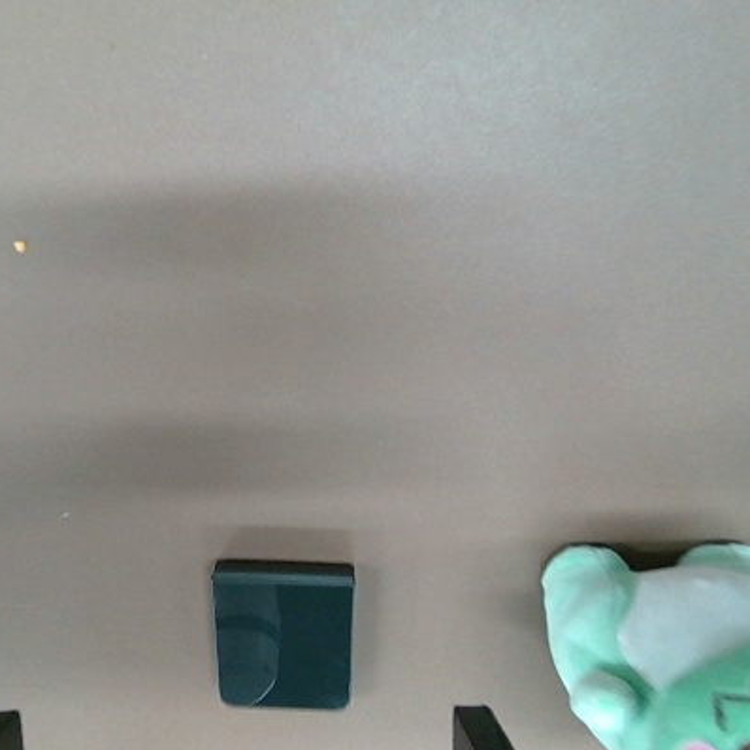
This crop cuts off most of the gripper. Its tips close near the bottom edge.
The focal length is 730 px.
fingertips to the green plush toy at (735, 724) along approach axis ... 5.2 centimetres
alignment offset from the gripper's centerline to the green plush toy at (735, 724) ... right by 14.8 centimetres; down by 2.9 centimetres
